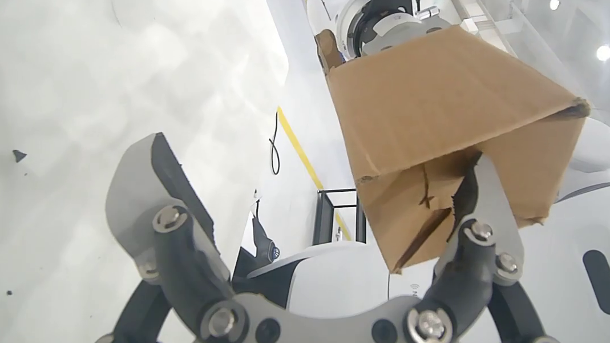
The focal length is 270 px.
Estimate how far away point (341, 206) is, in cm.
283.0
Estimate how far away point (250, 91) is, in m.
0.457
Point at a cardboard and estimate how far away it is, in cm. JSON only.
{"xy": [417, 107], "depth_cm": 10.9}
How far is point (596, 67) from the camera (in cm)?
370.6
